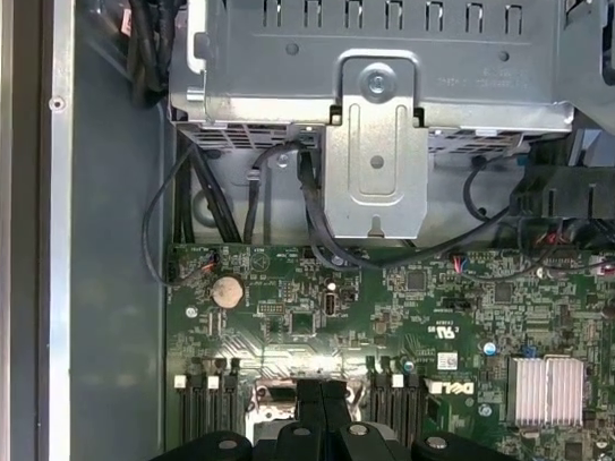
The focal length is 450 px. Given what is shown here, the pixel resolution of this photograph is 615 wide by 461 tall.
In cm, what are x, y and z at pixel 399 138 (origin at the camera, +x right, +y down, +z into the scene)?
(4.3, -4.3, 21.1)

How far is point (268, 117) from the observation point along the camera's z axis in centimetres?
21.0

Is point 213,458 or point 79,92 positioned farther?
point 79,92

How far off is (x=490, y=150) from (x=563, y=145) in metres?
0.06

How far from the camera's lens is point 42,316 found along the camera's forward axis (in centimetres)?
13.9

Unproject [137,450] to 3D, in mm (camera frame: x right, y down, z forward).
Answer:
(-89, 115, 232)

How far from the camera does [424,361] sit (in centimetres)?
29.9

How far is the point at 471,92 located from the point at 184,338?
8.73 inches

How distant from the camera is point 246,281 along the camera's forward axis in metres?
0.29

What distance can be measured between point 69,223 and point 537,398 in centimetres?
29.4

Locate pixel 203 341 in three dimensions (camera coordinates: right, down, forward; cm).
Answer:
(-6.8, 7.2, 29.1)

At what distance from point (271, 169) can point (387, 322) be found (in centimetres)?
12.7

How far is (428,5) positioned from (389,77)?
0.04 metres

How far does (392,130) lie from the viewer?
211 mm

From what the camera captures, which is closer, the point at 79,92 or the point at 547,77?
the point at 79,92

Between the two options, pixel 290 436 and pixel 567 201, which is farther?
pixel 567 201

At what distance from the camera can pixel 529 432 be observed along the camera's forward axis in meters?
0.30

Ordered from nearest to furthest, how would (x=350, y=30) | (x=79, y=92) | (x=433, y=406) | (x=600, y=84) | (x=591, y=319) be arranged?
(x=79, y=92) → (x=600, y=84) → (x=350, y=30) → (x=433, y=406) → (x=591, y=319)

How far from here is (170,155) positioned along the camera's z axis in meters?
0.28

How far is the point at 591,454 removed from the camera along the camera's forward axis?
0.31 meters

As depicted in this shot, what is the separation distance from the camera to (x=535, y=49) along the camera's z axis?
0.21 metres

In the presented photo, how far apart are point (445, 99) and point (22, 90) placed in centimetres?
17.3

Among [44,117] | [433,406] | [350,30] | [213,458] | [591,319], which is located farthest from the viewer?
[591,319]
